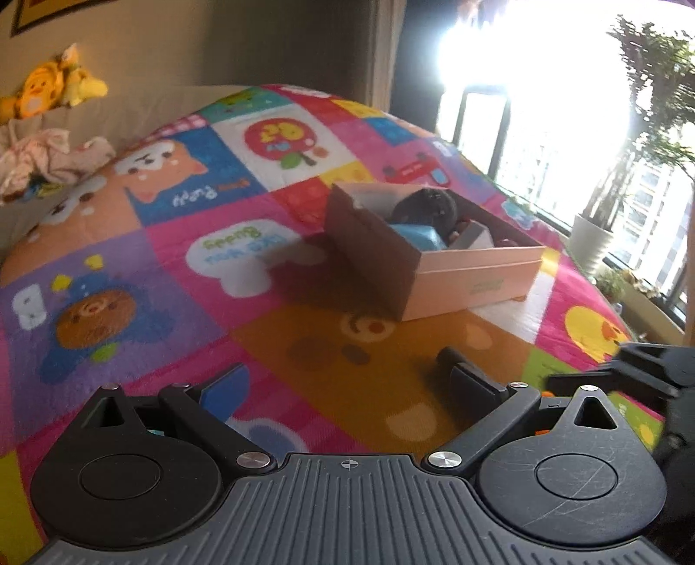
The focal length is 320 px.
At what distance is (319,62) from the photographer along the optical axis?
1.177m

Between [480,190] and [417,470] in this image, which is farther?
[480,190]

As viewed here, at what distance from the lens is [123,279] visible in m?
0.264

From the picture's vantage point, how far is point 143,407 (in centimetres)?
8.1

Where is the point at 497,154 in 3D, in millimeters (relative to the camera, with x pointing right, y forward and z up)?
(1375, 2574, 1211)

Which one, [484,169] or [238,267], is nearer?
[238,267]

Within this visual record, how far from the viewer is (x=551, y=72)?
180.5 centimetres

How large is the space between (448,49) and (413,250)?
1266mm

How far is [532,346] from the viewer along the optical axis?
0.276 metres

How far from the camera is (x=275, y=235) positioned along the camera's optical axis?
0.393 meters

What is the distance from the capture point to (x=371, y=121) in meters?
0.624

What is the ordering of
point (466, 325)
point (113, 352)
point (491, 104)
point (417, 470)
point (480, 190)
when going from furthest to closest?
point (491, 104), point (480, 190), point (466, 325), point (113, 352), point (417, 470)

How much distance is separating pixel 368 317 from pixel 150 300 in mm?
197

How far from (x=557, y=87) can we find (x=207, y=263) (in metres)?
2.844

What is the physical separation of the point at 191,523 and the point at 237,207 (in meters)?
0.410

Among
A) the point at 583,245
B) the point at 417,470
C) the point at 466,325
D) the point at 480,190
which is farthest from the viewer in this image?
the point at 583,245

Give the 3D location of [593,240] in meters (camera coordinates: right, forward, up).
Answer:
(1.396, 1.441, 0.262)

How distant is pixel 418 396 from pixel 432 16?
1.367 metres

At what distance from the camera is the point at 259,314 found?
0.263 meters

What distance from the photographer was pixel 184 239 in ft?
1.109

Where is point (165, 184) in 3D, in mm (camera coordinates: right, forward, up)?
(-242, 369, 137)

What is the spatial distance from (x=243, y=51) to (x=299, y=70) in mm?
265
